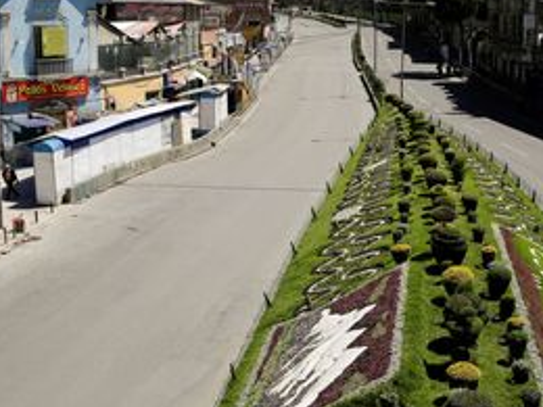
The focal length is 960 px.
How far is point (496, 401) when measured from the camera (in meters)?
22.3

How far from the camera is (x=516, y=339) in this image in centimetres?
2489

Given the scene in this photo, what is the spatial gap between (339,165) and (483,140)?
42.0ft

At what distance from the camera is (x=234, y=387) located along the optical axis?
28.1 meters

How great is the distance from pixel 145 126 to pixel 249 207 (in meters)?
14.6

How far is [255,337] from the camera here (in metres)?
32.1

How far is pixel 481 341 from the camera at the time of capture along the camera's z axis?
25.7m

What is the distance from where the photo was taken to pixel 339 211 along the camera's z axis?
4610cm

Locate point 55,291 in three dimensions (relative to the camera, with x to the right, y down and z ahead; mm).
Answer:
(-8270, 3381, 37948)

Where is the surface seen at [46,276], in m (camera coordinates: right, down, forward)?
(-9.02, 2.96, 39.88)

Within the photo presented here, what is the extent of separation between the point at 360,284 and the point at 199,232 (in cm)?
1587

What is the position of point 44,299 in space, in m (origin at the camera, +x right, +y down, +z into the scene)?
(-8.44, 3.61, 36.99)

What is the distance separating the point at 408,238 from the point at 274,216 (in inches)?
614

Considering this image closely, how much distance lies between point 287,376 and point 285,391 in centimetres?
104

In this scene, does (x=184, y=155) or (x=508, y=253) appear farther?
(x=184, y=155)

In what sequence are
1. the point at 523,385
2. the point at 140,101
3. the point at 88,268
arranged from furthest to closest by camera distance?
the point at 140,101, the point at 88,268, the point at 523,385

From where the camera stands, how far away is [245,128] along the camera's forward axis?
7985cm

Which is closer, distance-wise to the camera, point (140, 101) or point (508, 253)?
point (508, 253)

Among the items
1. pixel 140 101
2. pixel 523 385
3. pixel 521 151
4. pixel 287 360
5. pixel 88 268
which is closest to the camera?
pixel 523 385

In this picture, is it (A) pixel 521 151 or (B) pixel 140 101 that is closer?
(A) pixel 521 151

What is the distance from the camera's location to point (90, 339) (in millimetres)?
32756

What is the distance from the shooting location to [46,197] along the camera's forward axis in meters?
51.8

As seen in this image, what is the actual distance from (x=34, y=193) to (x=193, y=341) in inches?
945
